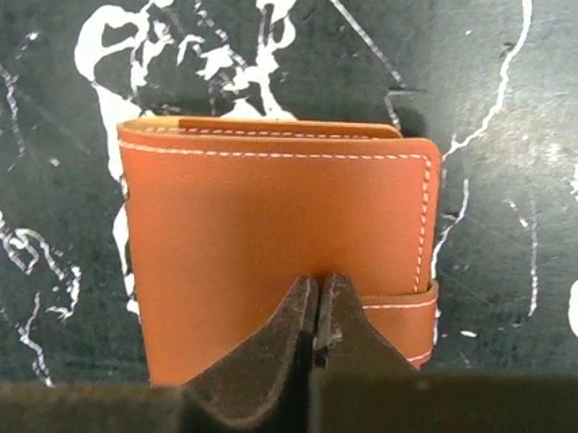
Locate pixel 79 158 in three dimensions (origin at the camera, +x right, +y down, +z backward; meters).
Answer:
(-0.057, -0.016, -0.167)

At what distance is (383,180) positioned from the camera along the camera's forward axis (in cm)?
13.9

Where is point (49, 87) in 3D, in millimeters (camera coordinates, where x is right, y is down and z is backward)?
(-62, -34, -159)

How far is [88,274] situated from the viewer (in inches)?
7.23

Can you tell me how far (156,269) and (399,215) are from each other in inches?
2.56

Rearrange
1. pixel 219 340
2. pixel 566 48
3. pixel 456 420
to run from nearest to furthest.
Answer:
1. pixel 456 420
2. pixel 566 48
3. pixel 219 340

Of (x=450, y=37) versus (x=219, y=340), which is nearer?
(x=450, y=37)

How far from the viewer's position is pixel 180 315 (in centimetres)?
16.1

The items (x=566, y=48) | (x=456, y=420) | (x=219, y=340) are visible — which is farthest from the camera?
(x=219, y=340)

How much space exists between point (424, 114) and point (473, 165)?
0.062ft

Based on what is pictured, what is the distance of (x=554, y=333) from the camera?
16.7cm

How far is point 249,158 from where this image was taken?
13.9 centimetres

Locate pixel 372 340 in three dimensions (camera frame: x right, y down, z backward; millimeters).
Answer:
(14, 21, -97)

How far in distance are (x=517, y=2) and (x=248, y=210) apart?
80 millimetres

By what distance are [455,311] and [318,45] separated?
3.37 inches

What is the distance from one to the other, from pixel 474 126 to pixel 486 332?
6.4 centimetres

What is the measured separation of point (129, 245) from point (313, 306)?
3.03 inches

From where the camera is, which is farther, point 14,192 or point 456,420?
point 14,192

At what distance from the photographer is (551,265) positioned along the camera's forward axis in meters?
0.158

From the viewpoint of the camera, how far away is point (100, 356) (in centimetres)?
19.7

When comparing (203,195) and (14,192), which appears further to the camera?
(14,192)

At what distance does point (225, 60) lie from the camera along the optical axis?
0.149m

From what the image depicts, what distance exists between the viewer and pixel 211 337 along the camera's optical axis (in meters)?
0.162
